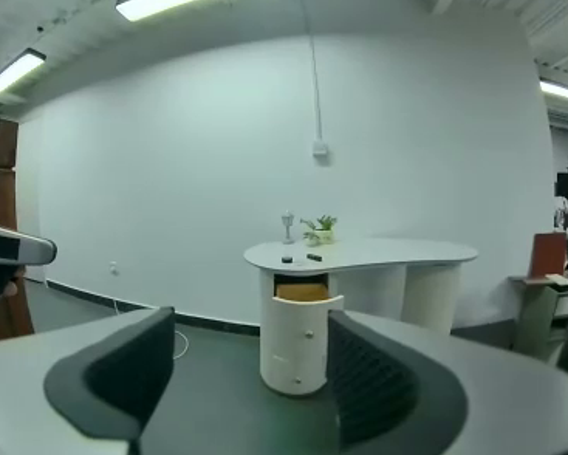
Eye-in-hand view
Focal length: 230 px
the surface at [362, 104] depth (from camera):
1.43 meters
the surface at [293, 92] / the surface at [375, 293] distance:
1.46 meters
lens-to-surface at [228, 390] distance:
1.18 meters
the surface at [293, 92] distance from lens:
1.46 meters
